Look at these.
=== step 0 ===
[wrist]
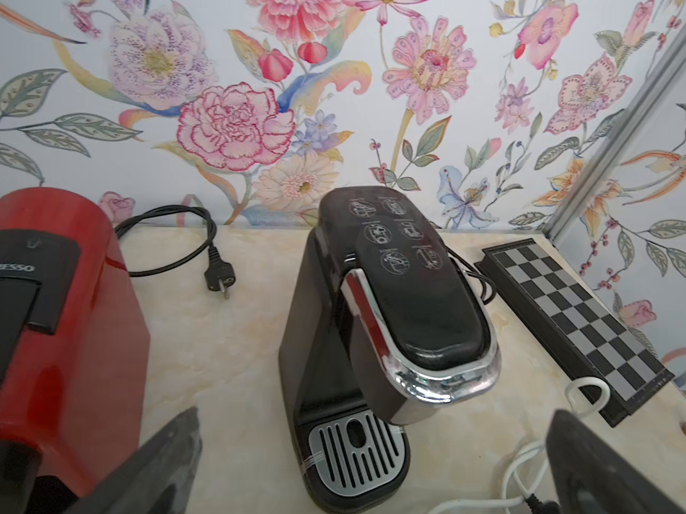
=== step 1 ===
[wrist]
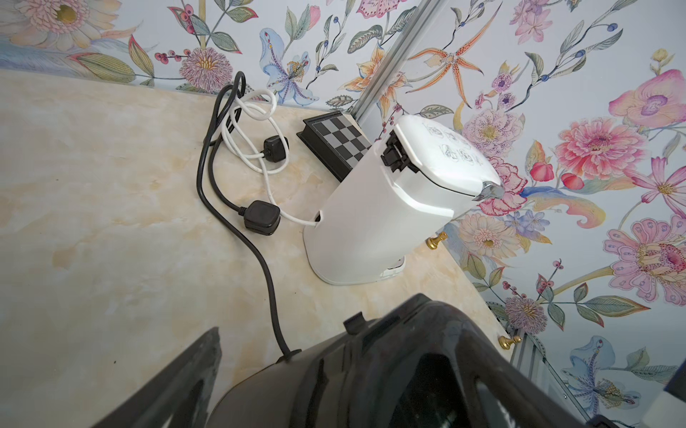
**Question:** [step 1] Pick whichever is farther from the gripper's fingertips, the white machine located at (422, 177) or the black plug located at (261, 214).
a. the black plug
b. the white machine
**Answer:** a

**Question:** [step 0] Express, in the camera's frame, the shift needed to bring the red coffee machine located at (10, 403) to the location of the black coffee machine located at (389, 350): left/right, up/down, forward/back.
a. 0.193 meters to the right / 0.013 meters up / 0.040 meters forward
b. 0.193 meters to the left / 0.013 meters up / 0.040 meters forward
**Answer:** a

